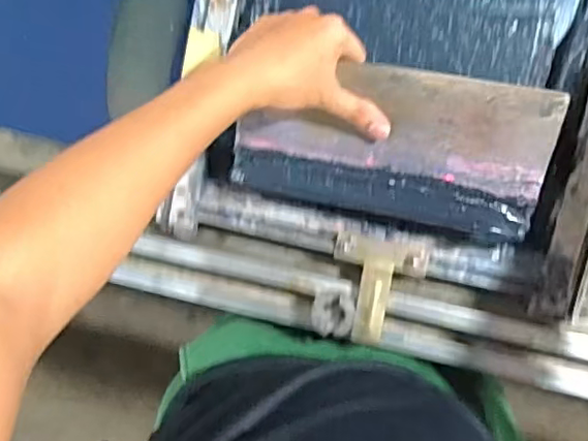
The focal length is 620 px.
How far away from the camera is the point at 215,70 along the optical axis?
431 mm

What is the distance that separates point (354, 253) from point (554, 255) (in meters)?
0.176

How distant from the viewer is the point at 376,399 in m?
0.385

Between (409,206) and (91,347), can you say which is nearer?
(409,206)

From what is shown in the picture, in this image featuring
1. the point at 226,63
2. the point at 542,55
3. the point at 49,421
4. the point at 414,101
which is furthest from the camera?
the point at 49,421

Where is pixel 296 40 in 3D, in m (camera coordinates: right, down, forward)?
(0.001, -0.133, 0.456)

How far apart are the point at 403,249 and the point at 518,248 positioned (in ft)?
0.330

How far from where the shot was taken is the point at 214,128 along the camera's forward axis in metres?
0.434

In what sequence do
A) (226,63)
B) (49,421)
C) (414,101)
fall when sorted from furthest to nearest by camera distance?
(49,421), (414,101), (226,63)

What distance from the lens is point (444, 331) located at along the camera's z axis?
60.2 centimetres

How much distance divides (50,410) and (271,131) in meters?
1.386

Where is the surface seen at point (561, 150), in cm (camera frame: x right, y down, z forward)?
(23.4, -6.2, 55.2)

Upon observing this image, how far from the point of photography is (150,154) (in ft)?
1.259

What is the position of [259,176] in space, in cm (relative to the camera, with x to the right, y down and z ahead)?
(-3.1, -4.1, 56.6)

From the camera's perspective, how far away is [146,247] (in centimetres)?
61.5

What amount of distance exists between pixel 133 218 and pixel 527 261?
1.182 ft

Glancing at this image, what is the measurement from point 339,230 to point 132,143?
254 millimetres

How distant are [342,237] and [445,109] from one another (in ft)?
0.506

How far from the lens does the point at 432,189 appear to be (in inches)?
20.61

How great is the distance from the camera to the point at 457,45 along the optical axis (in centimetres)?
57.1

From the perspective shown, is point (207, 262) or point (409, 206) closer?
point (409, 206)

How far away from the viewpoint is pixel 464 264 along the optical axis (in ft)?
1.885

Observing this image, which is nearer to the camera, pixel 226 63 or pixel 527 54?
pixel 226 63
